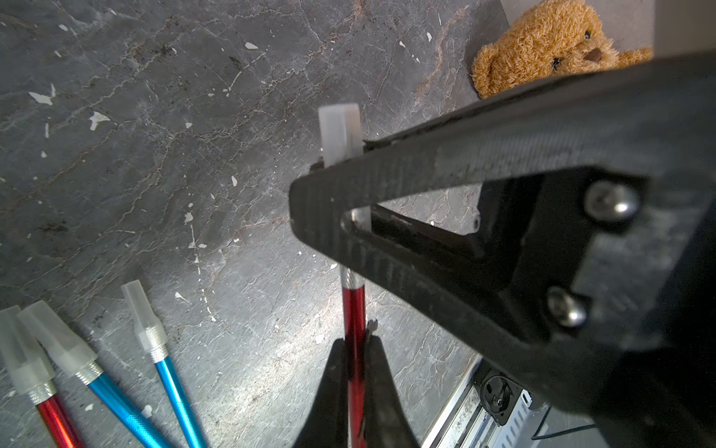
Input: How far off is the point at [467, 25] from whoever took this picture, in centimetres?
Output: 32.9 centimetres
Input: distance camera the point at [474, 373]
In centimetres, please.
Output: 28.6 centimetres
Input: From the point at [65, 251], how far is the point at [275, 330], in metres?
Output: 0.128 metres
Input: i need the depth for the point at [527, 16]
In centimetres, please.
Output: 28.8 centimetres
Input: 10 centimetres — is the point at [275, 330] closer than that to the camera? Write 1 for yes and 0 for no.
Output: 0
